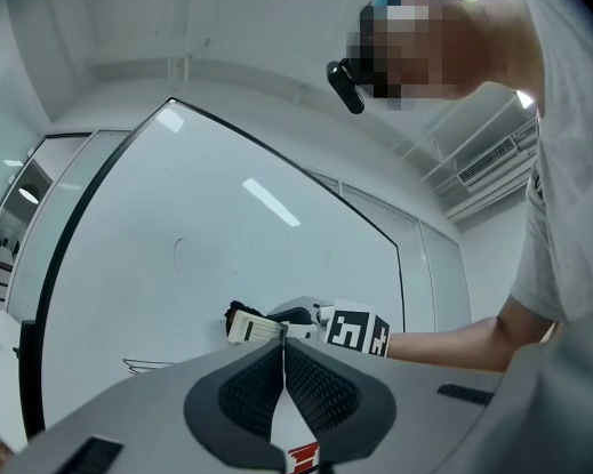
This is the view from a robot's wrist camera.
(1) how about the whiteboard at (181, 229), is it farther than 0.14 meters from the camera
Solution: Yes.
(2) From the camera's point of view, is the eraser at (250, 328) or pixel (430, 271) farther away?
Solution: Looks like pixel (430, 271).
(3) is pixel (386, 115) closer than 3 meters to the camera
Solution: Yes.
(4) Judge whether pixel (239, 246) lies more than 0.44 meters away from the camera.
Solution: No.
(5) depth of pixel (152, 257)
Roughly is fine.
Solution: That's 0.22 meters.
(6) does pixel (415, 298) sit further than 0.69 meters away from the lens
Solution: Yes.
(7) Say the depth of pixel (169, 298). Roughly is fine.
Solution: Depth: 0.22 meters.
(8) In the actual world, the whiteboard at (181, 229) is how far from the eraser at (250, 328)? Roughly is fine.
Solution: It comes to 0.21 meters.
